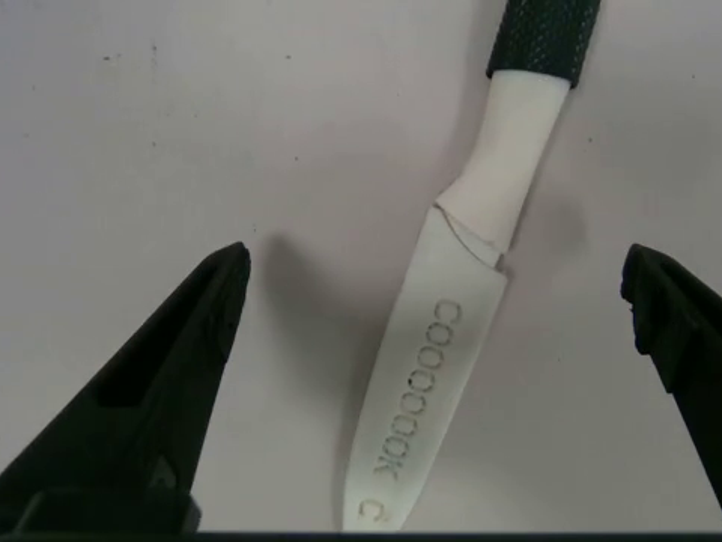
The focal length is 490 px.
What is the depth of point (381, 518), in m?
0.147
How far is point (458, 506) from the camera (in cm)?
15.1
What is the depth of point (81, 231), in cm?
13.9
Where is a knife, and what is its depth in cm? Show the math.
Position in the image: (453, 288)
Endpoints: (417, 245), (505, 277)
Size in the image = √((505 - 417)² + (277 - 245)²) = 94 px
True size ≈ 2.5 cm
Depth = focal length × true size / size in the image = 490 × 2.5 / 94 = 13.0 cm
